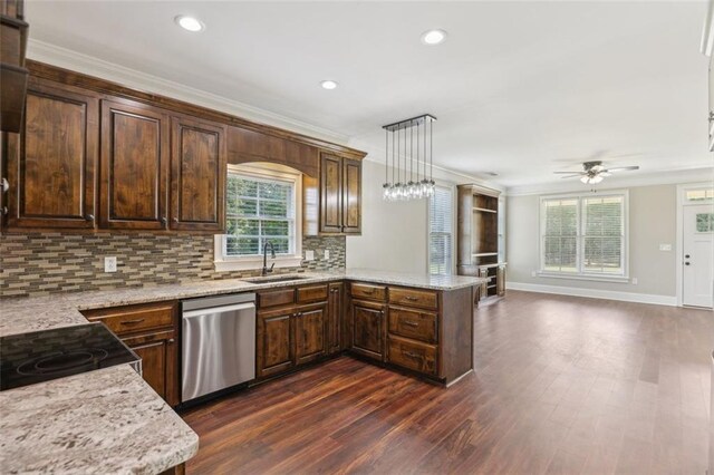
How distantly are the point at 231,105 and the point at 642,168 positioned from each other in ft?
24.3

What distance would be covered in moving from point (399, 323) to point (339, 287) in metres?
0.80

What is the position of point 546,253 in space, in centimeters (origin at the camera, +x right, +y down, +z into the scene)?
(460, 39, 854)

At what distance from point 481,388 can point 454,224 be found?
4196mm

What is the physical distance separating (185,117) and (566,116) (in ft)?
12.6

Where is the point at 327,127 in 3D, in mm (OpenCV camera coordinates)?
(-362, -1346, 4297)

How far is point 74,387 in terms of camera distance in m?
1.07

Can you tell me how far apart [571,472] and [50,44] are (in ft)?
14.2

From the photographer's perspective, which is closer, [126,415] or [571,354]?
[126,415]

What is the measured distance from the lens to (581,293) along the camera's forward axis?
313 inches

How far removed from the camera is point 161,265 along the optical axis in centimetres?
305

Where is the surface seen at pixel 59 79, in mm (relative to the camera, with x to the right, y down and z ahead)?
(-1994, -1059, 2352)

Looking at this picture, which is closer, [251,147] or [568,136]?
[251,147]

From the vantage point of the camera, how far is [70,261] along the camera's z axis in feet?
8.58

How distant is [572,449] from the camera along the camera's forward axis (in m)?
2.23

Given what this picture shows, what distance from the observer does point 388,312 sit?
3.55m

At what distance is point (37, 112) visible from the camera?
7.43ft

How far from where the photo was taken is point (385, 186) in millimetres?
3971

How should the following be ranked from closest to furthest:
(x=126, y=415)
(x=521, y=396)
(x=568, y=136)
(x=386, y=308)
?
(x=126, y=415) → (x=521, y=396) → (x=386, y=308) → (x=568, y=136)

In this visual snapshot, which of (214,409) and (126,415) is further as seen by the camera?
(214,409)

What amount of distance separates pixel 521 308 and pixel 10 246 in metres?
7.05

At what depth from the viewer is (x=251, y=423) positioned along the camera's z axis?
2.54 m

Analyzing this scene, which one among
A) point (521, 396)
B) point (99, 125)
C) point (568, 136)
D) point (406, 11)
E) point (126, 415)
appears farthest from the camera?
point (568, 136)
